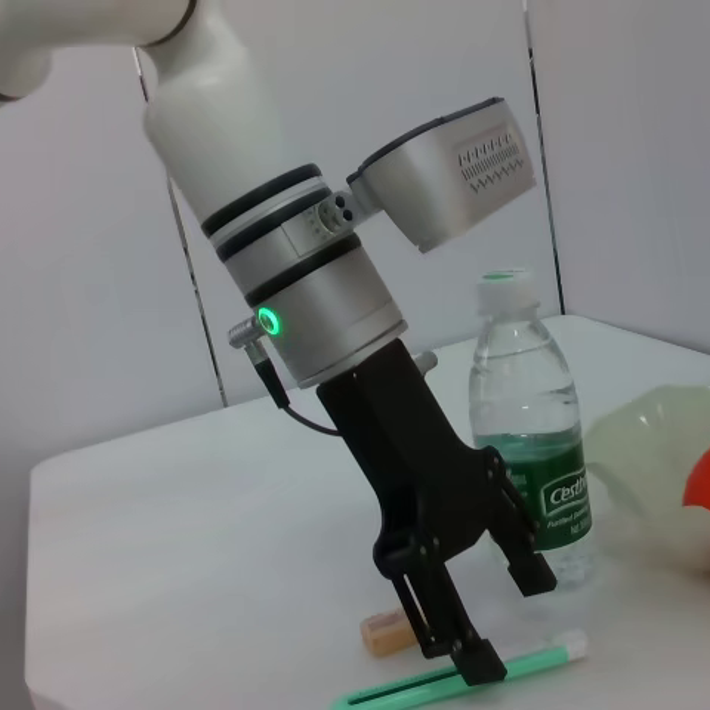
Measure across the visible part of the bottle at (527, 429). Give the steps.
Real span ~ 5.6 cm
Opposite edges: (476, 436), (580, 423)
Span in the image = sqrt((580 - 476)**2 + (436 - 423)**2) = 105 px
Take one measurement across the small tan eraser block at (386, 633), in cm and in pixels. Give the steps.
Real span ~ 2.2 cm
Opposite edges: (379, 614), (394, 652)
Span in the image = sqrt((394 - 379)**2 + (652 - 614)**2) = 41 px
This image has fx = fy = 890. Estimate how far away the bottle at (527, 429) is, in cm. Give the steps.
Distance = focal length * real span / span in the image = 890 * 5.6 / 105 = 47.5 cm
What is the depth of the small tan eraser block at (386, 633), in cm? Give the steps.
Distance = focal length * real span / span in the image = 890 * 2.2 / 41 = 47.8 cm
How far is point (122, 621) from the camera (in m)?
0.546
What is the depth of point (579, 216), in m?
0.978
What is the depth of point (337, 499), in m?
0.664
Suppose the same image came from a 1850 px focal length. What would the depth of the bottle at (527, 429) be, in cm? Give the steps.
Distance = focal length * real span / span in the image = 1850 * 5.6 / 105 = 98.7 cm
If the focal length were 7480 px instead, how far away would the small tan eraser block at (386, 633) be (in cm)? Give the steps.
Distance = focal length * real span / span in the image = 7480 * 2.2 / 41 = 401.4 cm
